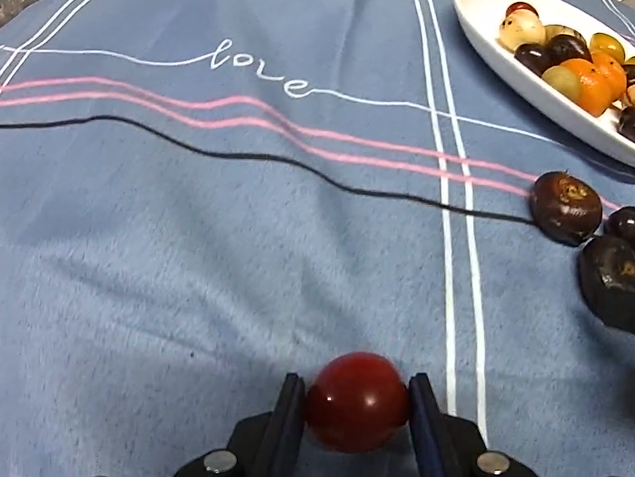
Q: Which is further into the scene, the red round fruit at (356, 403) or the white oval plate?
A: The white oval plate.
Q: The red round fruit at (356, 403): how wide?
A: 31 mm.
